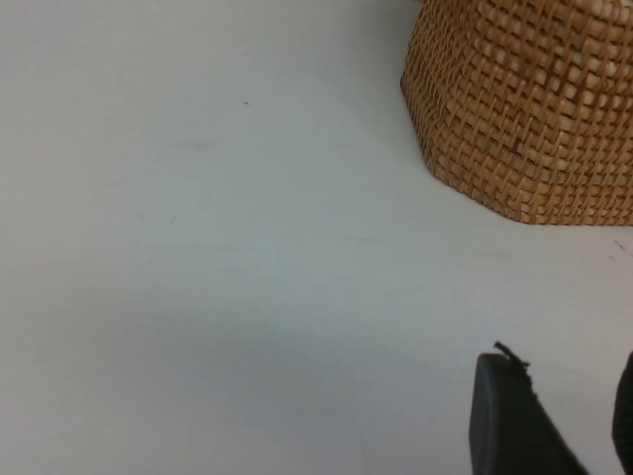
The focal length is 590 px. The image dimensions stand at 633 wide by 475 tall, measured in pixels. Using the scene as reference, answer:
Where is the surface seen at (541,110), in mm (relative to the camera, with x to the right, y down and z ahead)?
(102, -58, 268)

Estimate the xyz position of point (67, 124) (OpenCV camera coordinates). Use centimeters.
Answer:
(-12.5, -5.7, 30.7)

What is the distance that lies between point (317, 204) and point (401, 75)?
14.9 centimetres

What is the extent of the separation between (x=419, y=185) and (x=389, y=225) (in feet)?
0.13

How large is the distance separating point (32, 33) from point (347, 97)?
0.19m

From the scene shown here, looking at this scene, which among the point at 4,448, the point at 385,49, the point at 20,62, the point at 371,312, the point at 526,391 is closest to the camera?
the point at 526,391

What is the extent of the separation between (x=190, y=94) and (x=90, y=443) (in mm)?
208

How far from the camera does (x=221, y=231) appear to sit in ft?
0.91

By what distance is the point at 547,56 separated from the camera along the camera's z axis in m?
0.26

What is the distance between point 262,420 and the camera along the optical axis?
218 mm

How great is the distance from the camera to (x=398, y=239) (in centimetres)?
29.7

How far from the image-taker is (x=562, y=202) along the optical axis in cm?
30.4

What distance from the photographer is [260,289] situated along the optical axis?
259 mm

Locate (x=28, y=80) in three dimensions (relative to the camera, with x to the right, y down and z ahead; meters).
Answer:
(-0.153, -0.084, 0.325)

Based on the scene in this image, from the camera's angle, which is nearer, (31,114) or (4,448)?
(4,448)

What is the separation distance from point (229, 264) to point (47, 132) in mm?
119

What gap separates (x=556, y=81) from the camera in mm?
260

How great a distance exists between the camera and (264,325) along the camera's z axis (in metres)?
0.25

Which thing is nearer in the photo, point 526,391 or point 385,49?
point 526,391

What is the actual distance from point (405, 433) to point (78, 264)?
0.15m

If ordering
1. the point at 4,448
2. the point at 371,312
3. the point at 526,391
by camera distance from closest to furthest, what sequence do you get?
the point at 526,391, the point at 4,448, the point at 371,312

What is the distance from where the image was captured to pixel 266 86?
0.36m

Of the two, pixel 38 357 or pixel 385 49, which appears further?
pixel 385 49
